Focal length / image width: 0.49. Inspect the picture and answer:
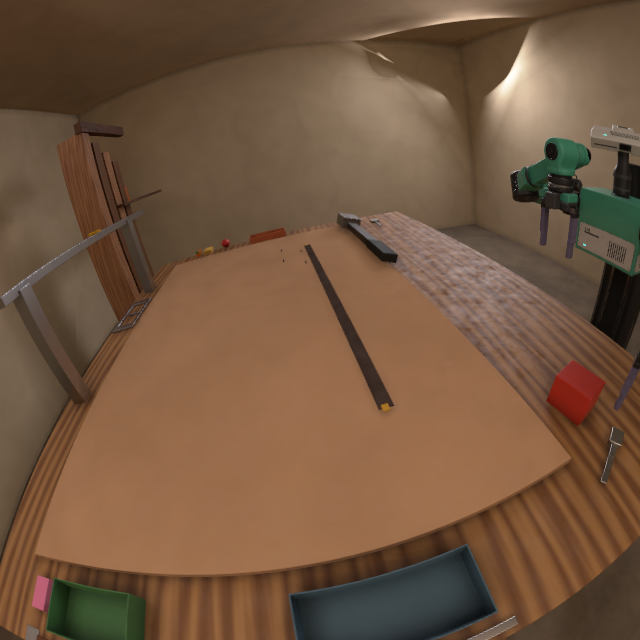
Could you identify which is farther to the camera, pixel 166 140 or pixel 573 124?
pixel 166 140

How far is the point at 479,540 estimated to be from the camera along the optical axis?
357mm

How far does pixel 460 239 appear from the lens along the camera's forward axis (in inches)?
137.49

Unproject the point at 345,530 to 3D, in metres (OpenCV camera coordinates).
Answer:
(0.040, 0.333, 0.413)

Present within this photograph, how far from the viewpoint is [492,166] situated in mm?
3177

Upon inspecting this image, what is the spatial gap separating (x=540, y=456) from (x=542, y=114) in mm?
3361

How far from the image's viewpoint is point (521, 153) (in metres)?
2.599

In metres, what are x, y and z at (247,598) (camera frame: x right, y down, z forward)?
(-0.112, 0.432, 0.335)

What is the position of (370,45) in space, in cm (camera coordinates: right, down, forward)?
(59.6, -323.8, 262.2)

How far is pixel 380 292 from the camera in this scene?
3.488 ft

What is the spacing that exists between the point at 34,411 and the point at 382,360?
249.3 cm

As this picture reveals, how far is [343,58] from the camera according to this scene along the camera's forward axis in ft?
8.809

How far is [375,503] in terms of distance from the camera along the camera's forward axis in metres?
0.446

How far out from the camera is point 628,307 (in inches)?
28.26

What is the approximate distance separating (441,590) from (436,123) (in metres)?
4.312

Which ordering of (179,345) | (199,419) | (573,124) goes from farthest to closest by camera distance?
(573,124), (179,345), (199,419)

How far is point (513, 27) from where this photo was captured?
68.09 inches

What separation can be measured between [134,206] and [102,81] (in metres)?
1.587

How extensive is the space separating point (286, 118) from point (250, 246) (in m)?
2.124

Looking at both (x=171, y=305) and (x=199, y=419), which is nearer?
(x=199, y=419)

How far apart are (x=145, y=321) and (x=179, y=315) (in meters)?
0.184

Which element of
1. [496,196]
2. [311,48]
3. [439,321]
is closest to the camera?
[439,321]

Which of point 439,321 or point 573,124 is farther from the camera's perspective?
point 573,124
